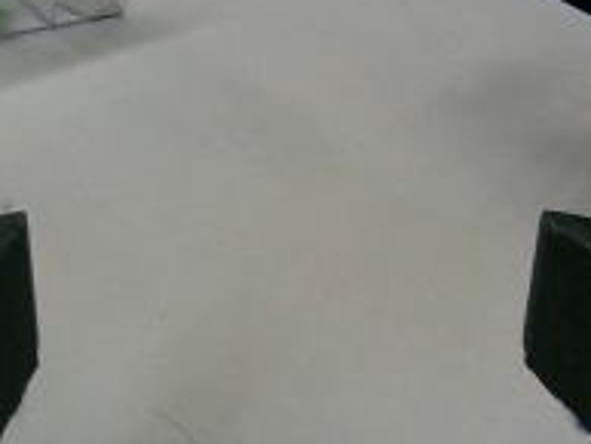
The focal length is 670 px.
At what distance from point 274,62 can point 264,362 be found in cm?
17.0

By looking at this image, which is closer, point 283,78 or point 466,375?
point 466,375

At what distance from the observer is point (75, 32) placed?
27.9cm

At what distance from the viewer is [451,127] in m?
0.327

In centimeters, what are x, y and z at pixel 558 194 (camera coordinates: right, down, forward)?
(11.8, -1.3, 31.4)

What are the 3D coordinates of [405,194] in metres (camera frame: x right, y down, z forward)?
(0.044, -0.011, 0.274)

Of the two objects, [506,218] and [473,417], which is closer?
[473,417]

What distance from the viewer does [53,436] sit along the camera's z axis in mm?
153

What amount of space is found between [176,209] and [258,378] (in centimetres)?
6.7

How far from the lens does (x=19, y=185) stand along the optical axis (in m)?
0.205

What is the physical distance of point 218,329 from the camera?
194 millimetres

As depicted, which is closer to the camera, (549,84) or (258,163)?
(258,163)

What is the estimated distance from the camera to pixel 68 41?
0.272 meters

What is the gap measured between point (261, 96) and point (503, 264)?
121 millimetres

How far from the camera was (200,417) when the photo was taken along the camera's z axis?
0.563ft

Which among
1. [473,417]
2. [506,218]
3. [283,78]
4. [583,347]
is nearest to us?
[583,347]

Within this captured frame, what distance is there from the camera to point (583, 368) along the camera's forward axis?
0.089 metres

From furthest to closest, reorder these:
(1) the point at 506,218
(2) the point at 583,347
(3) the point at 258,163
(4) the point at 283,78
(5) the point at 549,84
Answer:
(5) the point at 549,84
(4) the point at 283,78
(1) the point at 506,218
(3) the point at 258,163
(2) the point at 583,347

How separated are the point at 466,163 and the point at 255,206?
0.116 m

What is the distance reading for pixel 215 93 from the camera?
0.280 meters

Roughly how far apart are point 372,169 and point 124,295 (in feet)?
0.421

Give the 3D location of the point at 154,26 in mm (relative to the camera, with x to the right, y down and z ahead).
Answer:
(-66, -92, 304)

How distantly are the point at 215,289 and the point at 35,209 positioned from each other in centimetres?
6.2
